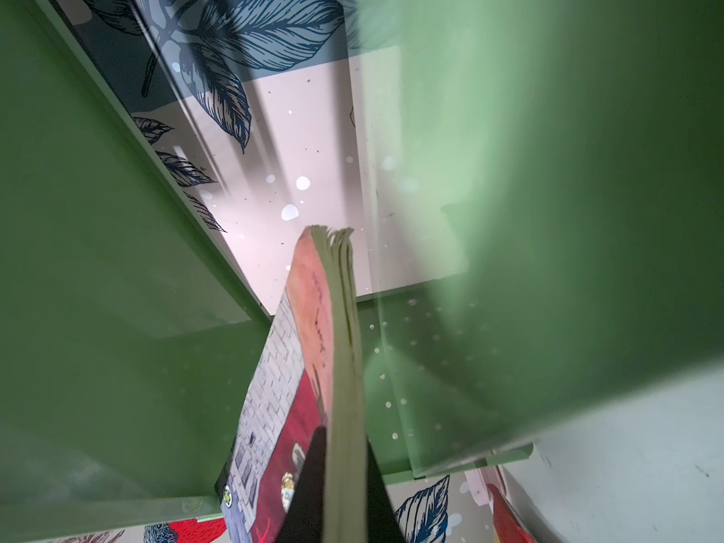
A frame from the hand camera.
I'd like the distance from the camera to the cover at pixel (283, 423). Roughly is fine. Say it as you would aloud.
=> fifteen centimetres
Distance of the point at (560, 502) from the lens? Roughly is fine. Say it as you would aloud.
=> thirty centimetres
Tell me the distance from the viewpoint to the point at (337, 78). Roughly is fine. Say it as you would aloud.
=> thirty-eight centimetres
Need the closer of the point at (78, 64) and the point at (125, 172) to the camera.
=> the point at (78, 64)
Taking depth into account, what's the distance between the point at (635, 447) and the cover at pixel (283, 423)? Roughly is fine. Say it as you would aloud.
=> twenty-one centimetres
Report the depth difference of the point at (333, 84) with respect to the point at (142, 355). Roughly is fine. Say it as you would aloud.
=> twenty-two centimetres
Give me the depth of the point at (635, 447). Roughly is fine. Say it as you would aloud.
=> twenty centimetres
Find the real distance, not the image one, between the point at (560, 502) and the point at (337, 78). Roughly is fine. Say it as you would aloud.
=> forty-eight centimetres
